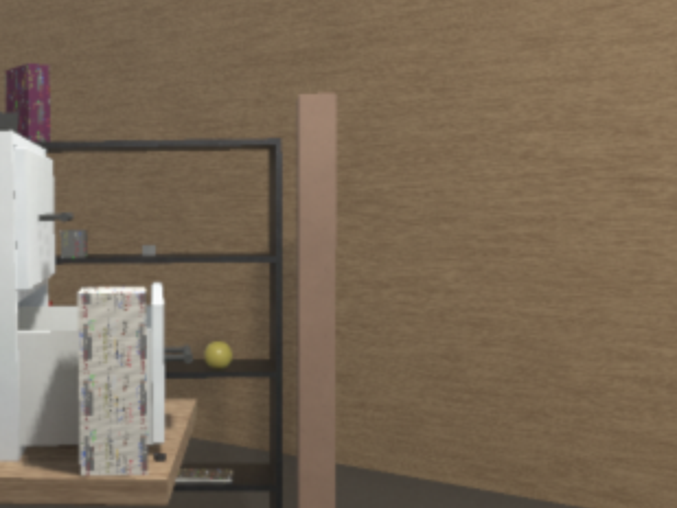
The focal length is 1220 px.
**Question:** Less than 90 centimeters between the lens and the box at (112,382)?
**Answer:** no

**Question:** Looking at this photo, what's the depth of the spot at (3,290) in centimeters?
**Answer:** 125 centimeters

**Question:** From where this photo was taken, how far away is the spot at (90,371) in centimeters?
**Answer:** 119 centimeters

